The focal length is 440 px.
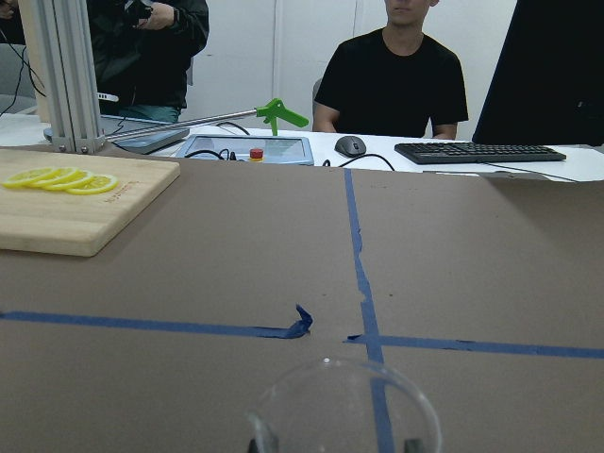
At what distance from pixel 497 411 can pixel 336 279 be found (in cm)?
16.0

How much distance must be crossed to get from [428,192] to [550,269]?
0.208 metres

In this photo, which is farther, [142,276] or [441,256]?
[441,256]

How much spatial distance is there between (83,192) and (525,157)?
1.078m

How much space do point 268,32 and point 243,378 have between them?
238.3 centimetres

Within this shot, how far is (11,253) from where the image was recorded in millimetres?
383

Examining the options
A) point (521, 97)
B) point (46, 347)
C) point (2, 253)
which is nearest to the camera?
point (46, 347)

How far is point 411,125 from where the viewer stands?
1561mm

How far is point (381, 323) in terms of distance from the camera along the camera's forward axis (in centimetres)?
32.4

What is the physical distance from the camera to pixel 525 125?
712 millimetres

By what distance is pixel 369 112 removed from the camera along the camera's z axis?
1551mm

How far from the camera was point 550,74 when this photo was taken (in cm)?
67.3

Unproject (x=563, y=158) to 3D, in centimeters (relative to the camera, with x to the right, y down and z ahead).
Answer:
(70.7, -18.1, 118.0)

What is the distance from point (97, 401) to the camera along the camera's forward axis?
0.244 meters

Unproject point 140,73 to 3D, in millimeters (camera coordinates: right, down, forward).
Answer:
(-577, -538, 1545)

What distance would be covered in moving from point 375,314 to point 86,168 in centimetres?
41.5

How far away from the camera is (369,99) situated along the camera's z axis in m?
1.536

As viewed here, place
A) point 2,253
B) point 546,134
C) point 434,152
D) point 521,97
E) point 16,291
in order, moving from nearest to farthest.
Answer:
1. point 16,291
2. point 2,253
3. point 521,97
4. point 546,134
5. point 434,152

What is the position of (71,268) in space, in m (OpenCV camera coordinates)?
(-0.195, 0.037, 0.367)

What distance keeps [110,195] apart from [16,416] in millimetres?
278

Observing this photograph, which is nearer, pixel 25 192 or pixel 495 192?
pixel 25 192

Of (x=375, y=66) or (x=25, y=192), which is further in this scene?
(x=375, y=66)

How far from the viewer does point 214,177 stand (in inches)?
23.36
